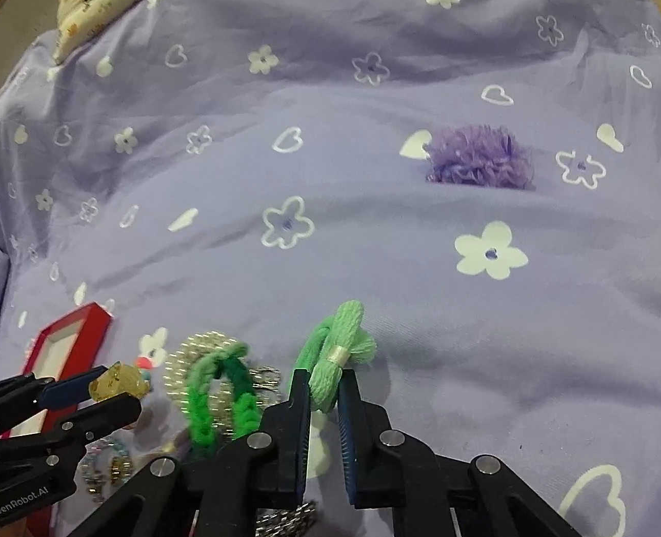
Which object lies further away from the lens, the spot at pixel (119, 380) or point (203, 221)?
point (203, 221)
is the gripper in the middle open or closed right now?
it's mostly closed, with its jaws pinched around a green fabric loop.
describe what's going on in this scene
black robot grippers are working over a lavender sheet printed with pale flowers and hearts. The one in the middle has a green fabric loop between its jaws, and another at the left is by a yellowish object. A pearly beaded loop, other small accessories and a red box sit nearby, with a fluffy purple item off on its own farther back.
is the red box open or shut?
it's open, you can see its pale inside.
